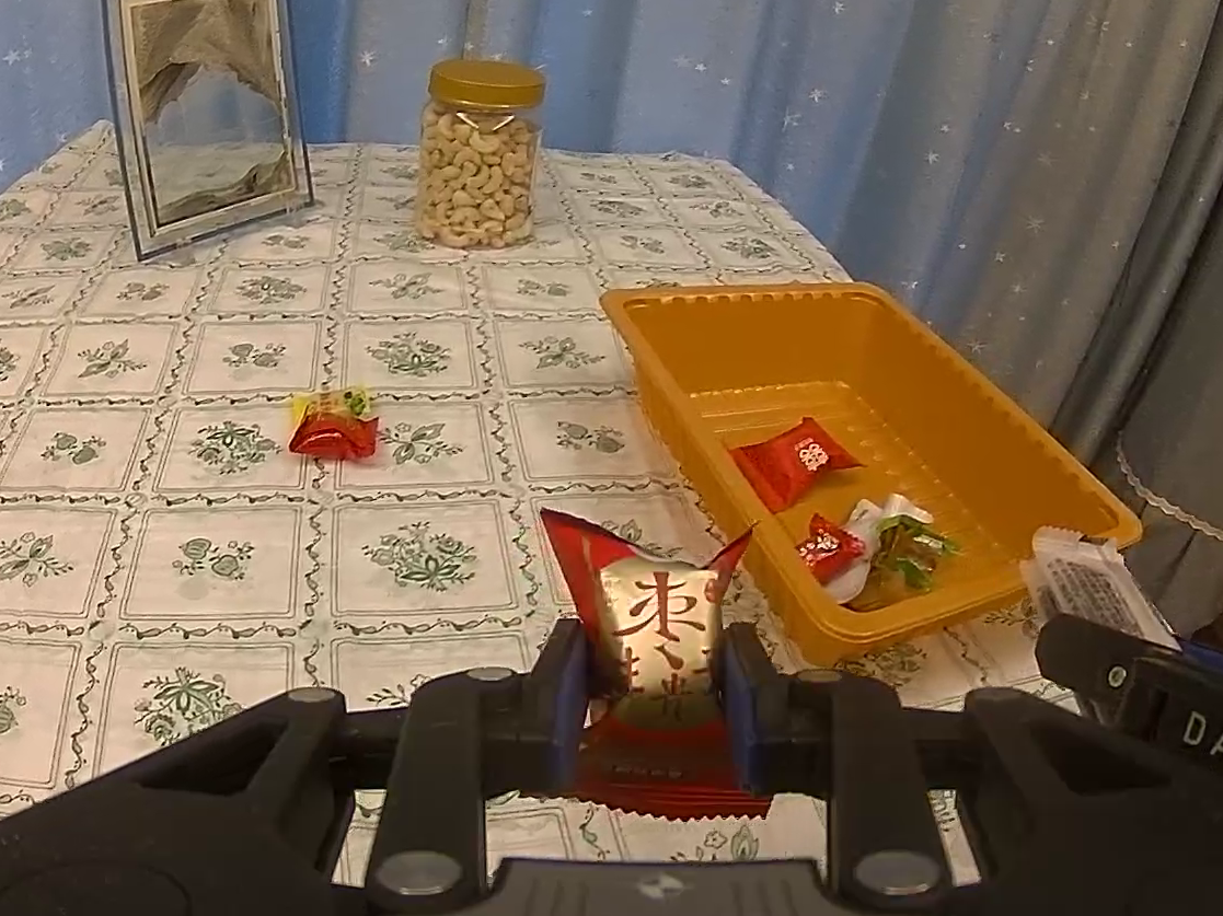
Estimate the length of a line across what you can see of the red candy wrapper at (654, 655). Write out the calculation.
Physical size: about 4.9 cm
Opposite edges: (647, 552), (665, 816)
Size in pixels = sqrt((665 - 647)^2 + (816 - 552)^2) = 265 px
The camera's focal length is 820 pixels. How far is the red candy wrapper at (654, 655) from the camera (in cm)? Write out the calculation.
Depth = focal length * physical size / size in pixels = 820 * 4.9 / 265 = 15.2 cm
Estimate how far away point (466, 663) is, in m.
0.328
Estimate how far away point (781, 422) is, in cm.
51.6
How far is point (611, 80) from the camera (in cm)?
91.7
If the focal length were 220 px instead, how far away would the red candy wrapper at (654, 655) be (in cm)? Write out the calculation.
Depth = focal length * physical size / size in pixels = 220 * 4.9 / 265 = 4.1 cm
